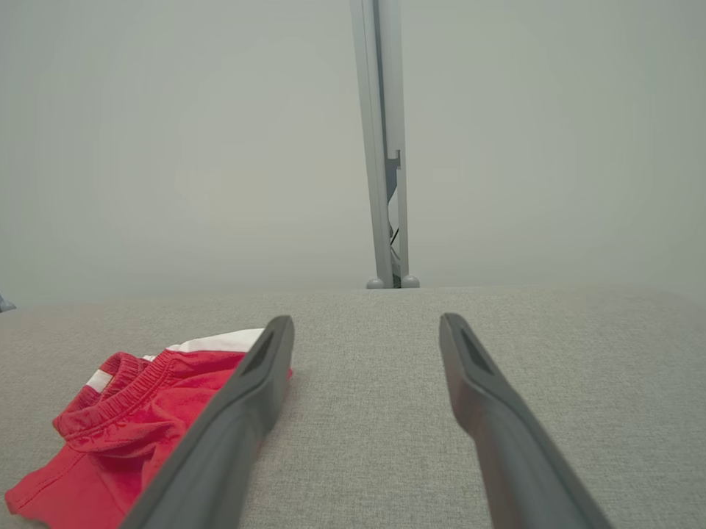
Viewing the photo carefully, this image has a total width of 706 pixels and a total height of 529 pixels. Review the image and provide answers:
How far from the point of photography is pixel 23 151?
0.72m

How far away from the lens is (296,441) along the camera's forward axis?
10.60 inches

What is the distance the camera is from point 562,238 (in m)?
0.69

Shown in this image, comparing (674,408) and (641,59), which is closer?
(674,408)

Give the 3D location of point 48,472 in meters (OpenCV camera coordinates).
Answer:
(-0.221, 0.151, 0.259)

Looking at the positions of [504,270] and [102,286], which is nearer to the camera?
[504,270]

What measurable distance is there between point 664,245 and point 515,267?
0.893ft

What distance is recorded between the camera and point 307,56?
61.1 centimetres

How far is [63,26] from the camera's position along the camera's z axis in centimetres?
61.7

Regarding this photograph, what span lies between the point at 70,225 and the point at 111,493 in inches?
30.01

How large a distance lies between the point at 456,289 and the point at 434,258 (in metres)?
0.29

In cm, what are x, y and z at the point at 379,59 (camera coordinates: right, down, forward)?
(4.4, -35.0, 61.8)

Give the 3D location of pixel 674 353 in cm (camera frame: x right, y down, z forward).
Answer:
(29.2, 8.2, 31.8)

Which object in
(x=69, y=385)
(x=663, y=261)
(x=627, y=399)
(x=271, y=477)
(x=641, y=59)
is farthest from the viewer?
(x=663, y=261)

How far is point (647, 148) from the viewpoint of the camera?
597 millimetres

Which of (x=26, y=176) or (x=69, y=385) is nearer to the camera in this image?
(x=69, y=385)

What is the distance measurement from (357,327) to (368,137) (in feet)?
1.31

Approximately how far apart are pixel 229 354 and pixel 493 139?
0.56 m

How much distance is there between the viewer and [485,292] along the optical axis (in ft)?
1.49

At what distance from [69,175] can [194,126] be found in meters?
0.30

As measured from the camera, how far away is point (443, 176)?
675 mm

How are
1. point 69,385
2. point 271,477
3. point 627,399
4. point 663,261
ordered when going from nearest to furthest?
1. point 271,477
2. point 627,399
3. point 69,385
4. point 663,261

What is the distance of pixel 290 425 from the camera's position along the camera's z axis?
282 mm
